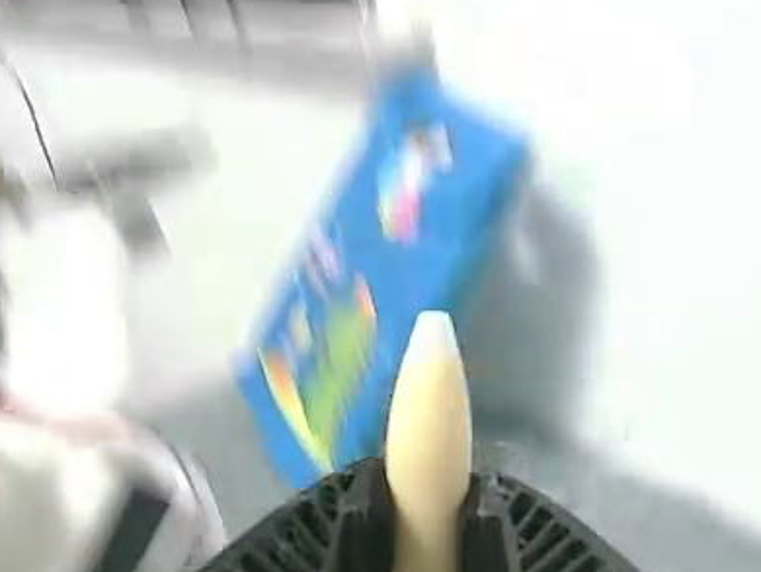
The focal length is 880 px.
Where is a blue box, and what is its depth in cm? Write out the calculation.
Position in the image: (385, 286)
Edge pixels: (281, 471), (464, 104)
Size in the image = sqrt((464 - 281)^2 + (471 - 104)^2) = 410 px
Physical size: about 28.3 cm
Depth = focal length * physical size / size in the image = 880 * 28.3 / 410 = 60.7 cm
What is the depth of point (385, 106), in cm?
65.4
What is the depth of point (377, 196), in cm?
62.8
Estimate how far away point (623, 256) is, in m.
0.57
